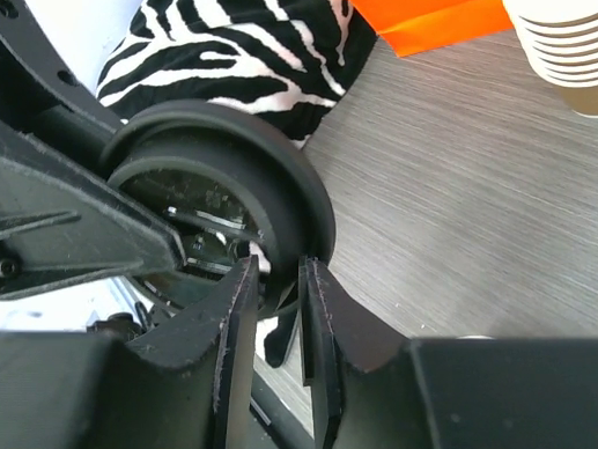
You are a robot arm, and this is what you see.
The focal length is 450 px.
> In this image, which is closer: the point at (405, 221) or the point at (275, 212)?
The point at (275, 212)
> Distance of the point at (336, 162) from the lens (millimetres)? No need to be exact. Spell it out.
Five hundred sixty-nine millimetres
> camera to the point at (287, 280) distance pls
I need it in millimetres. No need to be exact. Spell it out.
One hundred forty-six millimetres
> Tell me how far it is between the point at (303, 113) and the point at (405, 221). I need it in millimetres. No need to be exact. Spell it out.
One hundred ninety-three millimetres
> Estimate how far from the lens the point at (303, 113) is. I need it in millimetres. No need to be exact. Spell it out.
Five hundred seventy-four millimetres
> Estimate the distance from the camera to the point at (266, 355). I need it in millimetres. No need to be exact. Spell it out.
Five hundred forty-four millimetres
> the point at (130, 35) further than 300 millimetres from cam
Yes
